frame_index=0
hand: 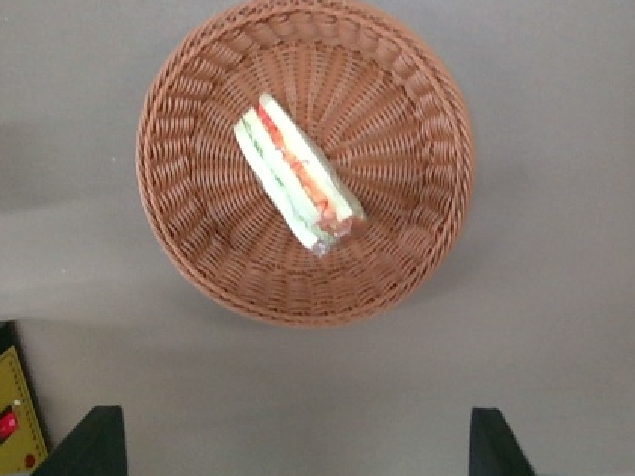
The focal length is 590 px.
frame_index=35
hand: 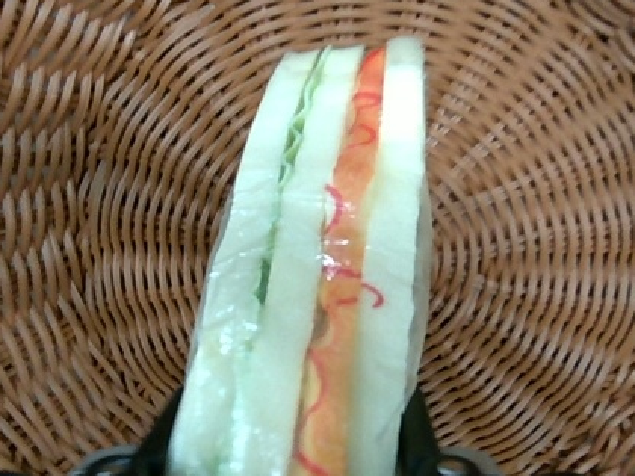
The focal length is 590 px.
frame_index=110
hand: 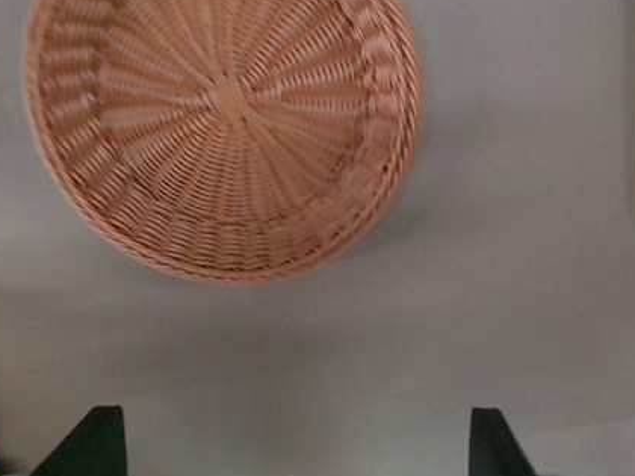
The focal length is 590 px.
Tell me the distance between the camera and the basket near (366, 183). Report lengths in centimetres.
46.8 cm.
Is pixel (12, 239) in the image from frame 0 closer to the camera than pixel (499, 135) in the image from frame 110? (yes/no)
No.
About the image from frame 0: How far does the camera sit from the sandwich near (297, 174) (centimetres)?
47.3 cm.
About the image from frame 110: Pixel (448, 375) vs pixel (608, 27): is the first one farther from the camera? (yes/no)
Yes.
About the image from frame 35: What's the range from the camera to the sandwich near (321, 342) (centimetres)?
13.5 cm.
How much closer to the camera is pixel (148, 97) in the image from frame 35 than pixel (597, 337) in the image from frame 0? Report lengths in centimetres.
38.1 cm.
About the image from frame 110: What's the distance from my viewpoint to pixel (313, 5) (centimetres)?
44.7 cm.
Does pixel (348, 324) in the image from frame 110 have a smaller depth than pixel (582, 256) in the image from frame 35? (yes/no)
No.
